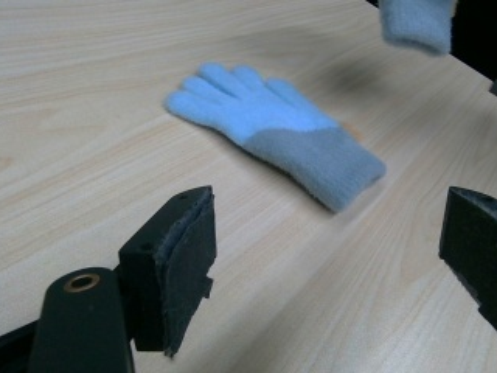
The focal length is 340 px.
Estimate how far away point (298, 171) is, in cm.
17.9
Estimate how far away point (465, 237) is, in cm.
9.0
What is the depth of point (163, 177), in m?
0.17
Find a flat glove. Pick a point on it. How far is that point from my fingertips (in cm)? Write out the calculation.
Where the fingertips would meet: pixel (328, 209), depth ~ 11.4 cm
Flat glove: pixel (277, 128), depth ~ 20.1 cm
Ahead = object depth - fingertip depth = 20.1 - 11.4 = 8.7 cm
Right of the fingertips ~ -2.3 cm
Down from the fingertips ~ -4.2 cm
Straight-line distance = sqrt(ahead**2 + right**2 + down**2) = sqrt(8.7**2 + (-2.3)**2 + (-4.2)**2) = 9.9 cm
